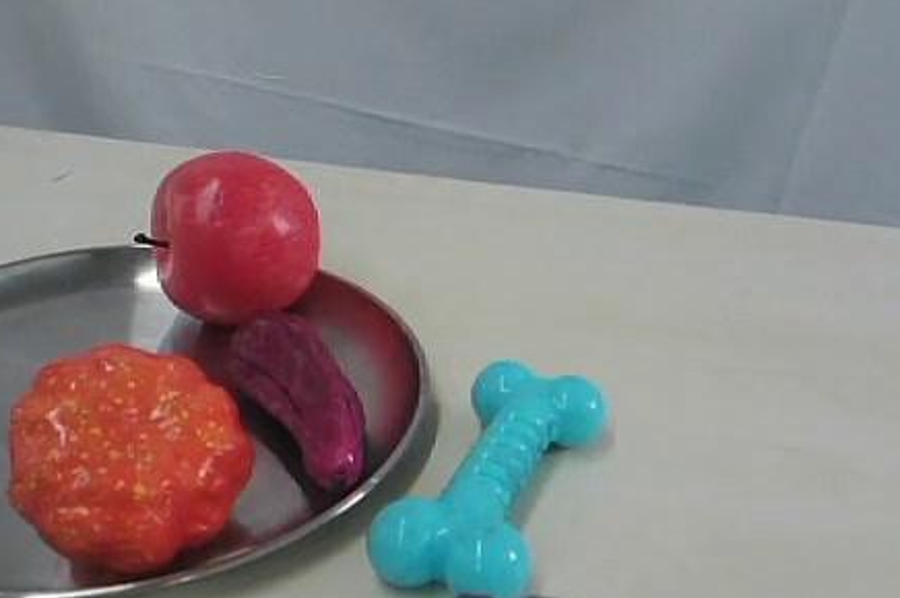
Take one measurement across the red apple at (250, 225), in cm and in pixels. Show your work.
Real size ≈ 7.9 cm
Endpoints: (159, 276), (307, 195)
Apparent size = √((307 − 159)² + (276 − 195)²) = 169 px
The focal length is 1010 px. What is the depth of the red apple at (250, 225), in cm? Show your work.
Distance = focal length × real size / apparent size = 1010 × 7.9 / 169 = 47.2 cm
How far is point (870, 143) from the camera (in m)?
0.967
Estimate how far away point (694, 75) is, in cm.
96.4
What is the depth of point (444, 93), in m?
1.016
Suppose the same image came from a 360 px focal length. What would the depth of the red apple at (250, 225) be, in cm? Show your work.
Distance = focal length × real size / apparent size = 360 × 7.9 / 169 = 16.8 cm
